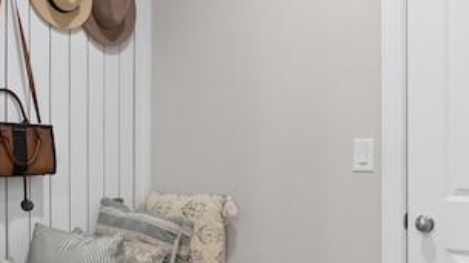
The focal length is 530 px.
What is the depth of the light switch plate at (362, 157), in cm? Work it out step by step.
Edges: (363, 137), (363, 172)
True span ≈ 13.2 cm
Span in pixels = 172 - 137 = 35 px
Depth = focal length · true span / span in pixels = 530 · 13.2 / 35 = 199.9 cm
